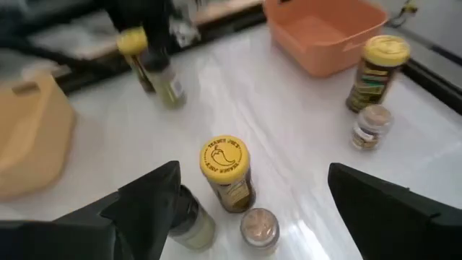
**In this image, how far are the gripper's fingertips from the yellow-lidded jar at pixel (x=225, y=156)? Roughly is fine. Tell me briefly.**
About 12cm.

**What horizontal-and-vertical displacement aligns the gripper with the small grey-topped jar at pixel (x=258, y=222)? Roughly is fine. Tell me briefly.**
Adjust 1cm to the right and 11cm down.

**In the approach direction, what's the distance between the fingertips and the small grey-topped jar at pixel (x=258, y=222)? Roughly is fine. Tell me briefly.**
Close to 9cm.

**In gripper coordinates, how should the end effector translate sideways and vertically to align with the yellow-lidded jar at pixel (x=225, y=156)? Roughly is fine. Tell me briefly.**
The gripper should go 2cm to the left and 5cm down.

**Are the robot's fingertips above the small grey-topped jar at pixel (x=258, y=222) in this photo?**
Yes.

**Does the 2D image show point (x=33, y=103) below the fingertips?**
No.

